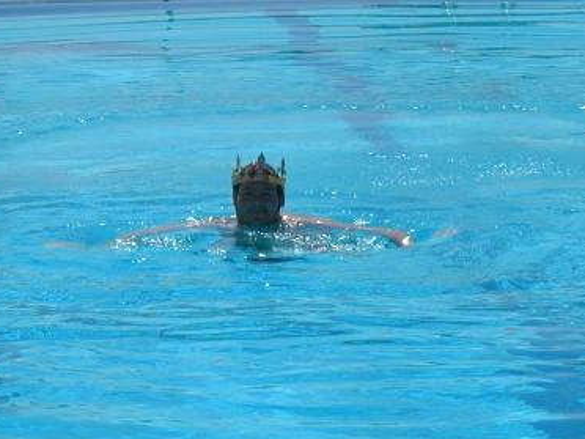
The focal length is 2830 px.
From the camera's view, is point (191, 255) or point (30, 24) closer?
point (191, 255)

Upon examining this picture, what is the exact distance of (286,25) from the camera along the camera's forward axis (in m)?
21.1

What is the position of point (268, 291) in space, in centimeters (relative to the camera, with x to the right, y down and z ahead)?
(-9, 28, 1081)

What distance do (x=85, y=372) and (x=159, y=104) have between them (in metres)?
7.60

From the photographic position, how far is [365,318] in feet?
33.4

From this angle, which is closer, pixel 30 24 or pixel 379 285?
pixel 379 285

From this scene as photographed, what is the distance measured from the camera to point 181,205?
13.1 meters

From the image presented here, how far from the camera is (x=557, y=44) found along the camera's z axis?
19316 millimetres

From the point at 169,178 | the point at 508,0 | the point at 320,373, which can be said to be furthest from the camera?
the point at 508,0

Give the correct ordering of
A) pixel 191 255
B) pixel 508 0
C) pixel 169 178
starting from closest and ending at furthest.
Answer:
1. pixel 191 255
2. pixel 169 178
3. pixel 508 0

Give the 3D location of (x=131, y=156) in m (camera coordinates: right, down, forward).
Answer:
(-0.84, -0.33, 14.70)

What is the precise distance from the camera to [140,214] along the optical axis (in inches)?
507

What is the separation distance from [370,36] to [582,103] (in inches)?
153

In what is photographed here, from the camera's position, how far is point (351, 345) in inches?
383

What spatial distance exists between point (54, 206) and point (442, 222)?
1814mm

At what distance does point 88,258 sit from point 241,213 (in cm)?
65

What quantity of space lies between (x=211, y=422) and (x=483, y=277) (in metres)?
2.75

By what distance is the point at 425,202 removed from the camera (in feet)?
43.4

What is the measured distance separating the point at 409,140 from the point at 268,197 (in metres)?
3.98

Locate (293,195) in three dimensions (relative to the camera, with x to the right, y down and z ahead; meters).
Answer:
(0.00, -0.11, 13.54)

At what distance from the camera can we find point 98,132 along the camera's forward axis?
1559 centimetres

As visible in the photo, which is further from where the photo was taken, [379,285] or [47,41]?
[47,41]

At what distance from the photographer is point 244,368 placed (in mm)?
9408
